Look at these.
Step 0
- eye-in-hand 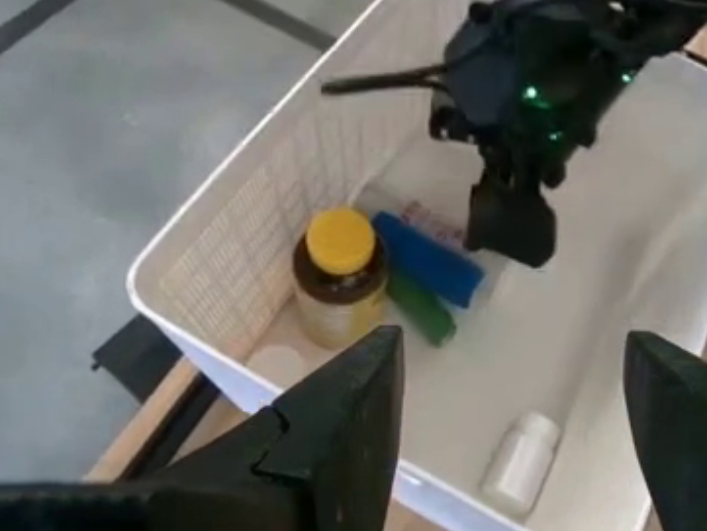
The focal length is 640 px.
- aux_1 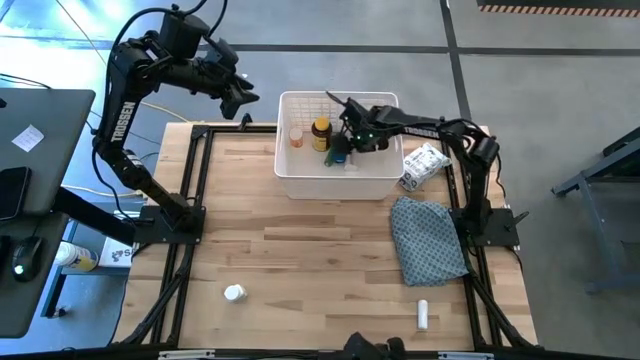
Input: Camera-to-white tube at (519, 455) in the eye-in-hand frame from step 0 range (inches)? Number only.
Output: 19.3
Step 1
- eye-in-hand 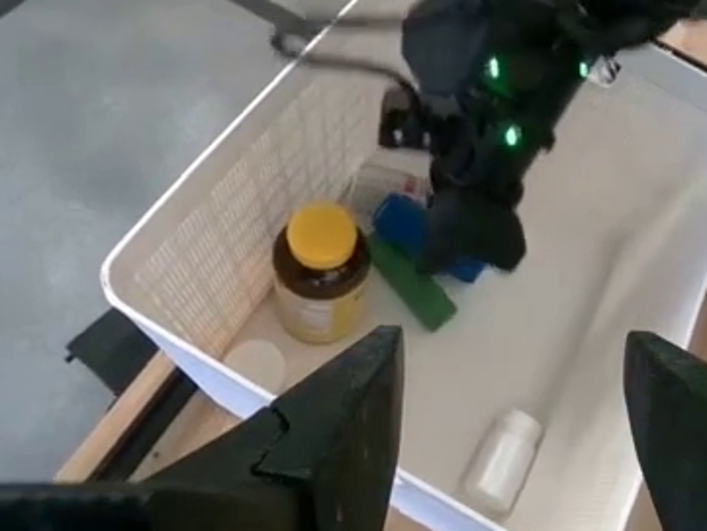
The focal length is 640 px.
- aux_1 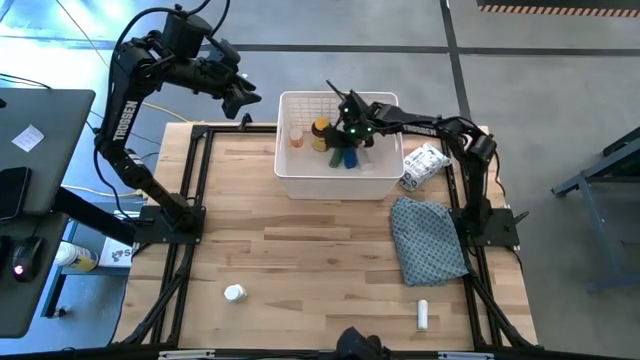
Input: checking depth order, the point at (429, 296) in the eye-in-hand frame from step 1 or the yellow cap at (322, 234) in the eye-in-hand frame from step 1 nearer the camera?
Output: yellow cap at (322, 234) in the eye-in-hand frame from step 1
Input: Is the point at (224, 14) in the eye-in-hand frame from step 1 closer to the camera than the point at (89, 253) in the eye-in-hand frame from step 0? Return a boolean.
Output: false
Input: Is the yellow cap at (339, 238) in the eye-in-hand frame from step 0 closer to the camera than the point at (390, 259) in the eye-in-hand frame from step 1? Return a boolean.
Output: true
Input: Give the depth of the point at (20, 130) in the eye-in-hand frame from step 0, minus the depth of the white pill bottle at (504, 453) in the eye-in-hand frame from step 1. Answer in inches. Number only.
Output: 47.2
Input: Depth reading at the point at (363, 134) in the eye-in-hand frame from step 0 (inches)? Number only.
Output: 21.2
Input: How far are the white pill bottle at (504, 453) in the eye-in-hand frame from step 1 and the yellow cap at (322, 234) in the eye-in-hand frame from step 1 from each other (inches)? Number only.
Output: 8.8
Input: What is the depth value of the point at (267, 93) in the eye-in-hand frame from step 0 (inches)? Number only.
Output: 69.8
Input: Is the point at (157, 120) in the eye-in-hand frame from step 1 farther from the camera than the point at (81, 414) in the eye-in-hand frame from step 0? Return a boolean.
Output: true
